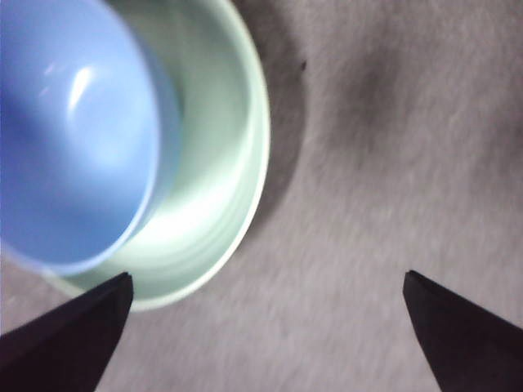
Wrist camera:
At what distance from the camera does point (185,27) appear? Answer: ~8.4 in
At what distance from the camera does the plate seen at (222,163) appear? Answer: ~8.4 in
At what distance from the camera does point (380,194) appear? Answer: ~7.5 in
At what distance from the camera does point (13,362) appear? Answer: ~2.9 in
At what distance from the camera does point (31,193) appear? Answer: ~8.9 in
